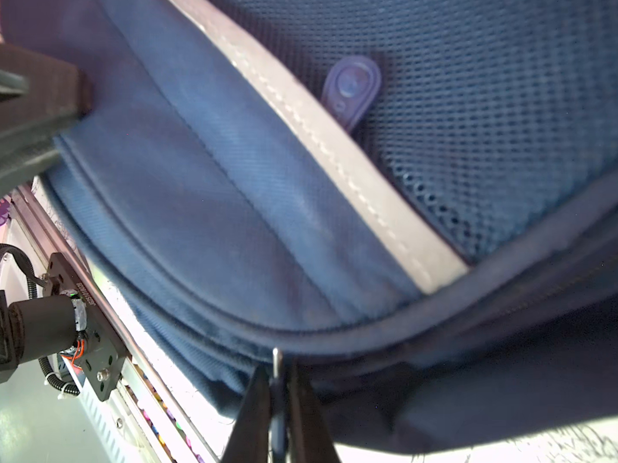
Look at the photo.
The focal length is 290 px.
Camera-to-point <271, 74> range? Answer in a sentence. Answer: Point <271, 74> is at a depth of 2.7 inches.
How much distance lies between point <17, 108> and point <436, 130>, point to point? Answer in a sentence. Answer: The distance separating point <17, 108> and point <436, 130> is roughly 4.2 inches.
What's the distance from my viewpoint to point <94, 62>? Answer in a sentence. Answer: Seen from the camera, point <94, 62> lies at a depth of 3.1 inches.
I'd like to know the distance between point <94, 62> and point <271, 74>. Answer in a sentence. Answer: Point <94, 62> and point <271, 74> are 2.3 inches apart.
Guess how far point <17, 108> is from the lens. Answer in a sentence. Answer: From where the picture was taken, point <17, 108> is about 2.7 inches away.
